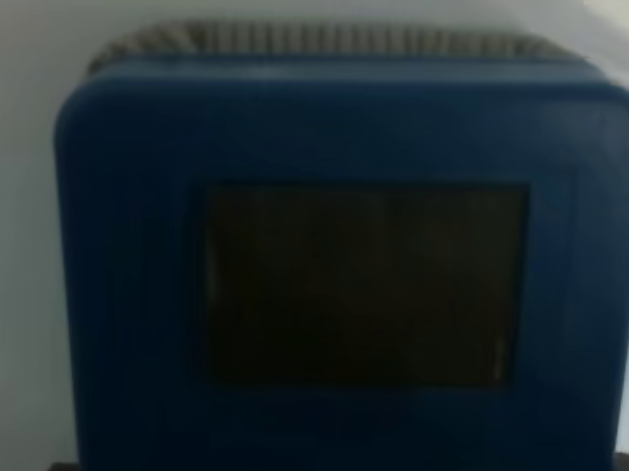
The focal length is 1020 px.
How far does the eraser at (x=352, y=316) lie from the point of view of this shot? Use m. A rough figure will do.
About 0.10 metres from the camera.
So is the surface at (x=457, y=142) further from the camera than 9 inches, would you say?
No
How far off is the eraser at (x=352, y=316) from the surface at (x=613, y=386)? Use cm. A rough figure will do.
The distance is about 3 centimetres.
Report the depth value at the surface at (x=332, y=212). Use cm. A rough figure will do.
Maybe 10 centimetres.
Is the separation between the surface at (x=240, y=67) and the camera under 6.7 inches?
Yes
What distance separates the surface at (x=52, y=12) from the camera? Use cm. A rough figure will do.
The depth is 13 centimetres.
